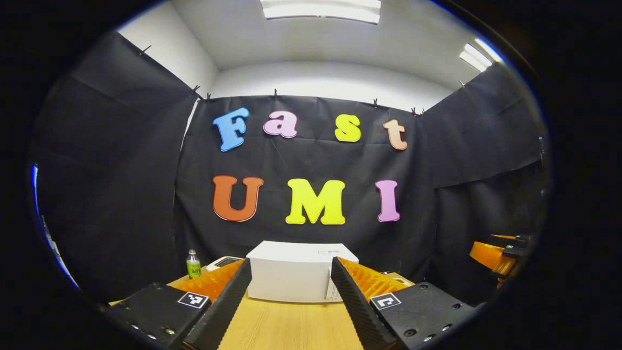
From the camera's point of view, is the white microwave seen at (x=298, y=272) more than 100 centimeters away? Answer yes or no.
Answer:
no
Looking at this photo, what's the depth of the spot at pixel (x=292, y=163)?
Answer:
The distance from the camera to the spot at pixel (x=292, y=163) is 101.7 centimeters.
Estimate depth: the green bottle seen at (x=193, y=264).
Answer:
The green bottle seen at (x=193, y=264) appears at a camera distance of 46.8 centimeters.
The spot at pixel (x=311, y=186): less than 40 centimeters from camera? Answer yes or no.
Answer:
no
